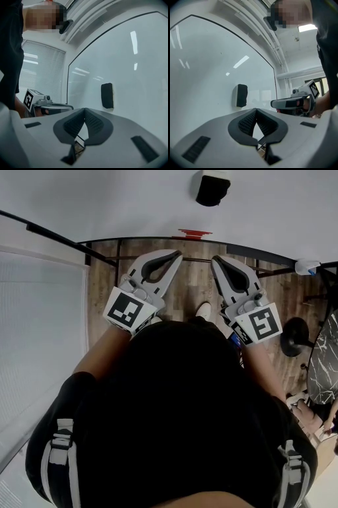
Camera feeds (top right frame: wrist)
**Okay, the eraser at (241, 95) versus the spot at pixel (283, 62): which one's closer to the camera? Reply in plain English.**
Of the eraser at (241, 95) and the spot at pixel (283, 62), the camera is closer to the eraser at (241, 95).

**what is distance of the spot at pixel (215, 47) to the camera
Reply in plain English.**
In camera coordinates, the spot at pixel (215, 47) has a depth of 194 mm.

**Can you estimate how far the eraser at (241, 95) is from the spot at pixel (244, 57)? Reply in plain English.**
In the real scene, the spot at pixel (244, 57) and the eraser at (241, 95) are separated by 279 mm, point to point.

